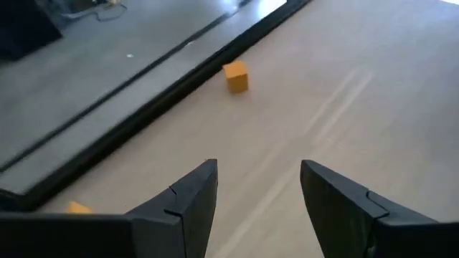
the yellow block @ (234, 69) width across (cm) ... 3
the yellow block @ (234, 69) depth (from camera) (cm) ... 33
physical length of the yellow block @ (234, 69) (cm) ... 4
